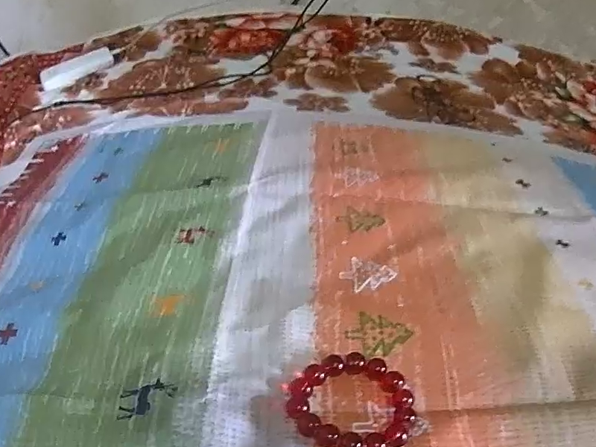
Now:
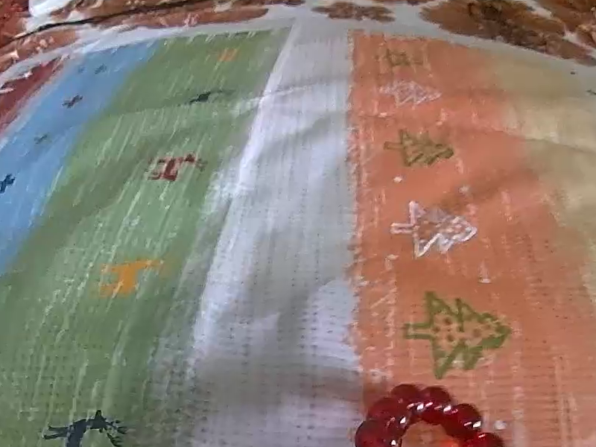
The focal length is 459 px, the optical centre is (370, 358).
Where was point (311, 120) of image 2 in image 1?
[285, 201]
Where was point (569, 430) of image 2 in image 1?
[452, 390]
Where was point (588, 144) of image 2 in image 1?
[492, 204]
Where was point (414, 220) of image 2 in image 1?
[355, 269]
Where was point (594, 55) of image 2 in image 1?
[518, 124]
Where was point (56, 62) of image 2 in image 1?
[78, 140]
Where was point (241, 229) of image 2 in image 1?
[241, 276]
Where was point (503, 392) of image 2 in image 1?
[408, 368]
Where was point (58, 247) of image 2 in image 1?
[114, 286]
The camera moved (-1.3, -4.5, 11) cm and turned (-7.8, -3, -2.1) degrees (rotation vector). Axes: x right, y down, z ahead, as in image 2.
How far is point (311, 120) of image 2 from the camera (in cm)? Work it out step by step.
Match in image 1: (285, 201)
Lens distortion: too large to triangulate
Depth ≈ 25.9 cm
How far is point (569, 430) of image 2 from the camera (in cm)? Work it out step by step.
Match in image 1: (452, 390)
Lens distortion: too large to triangulate
Depth ≈ 16.5 cm
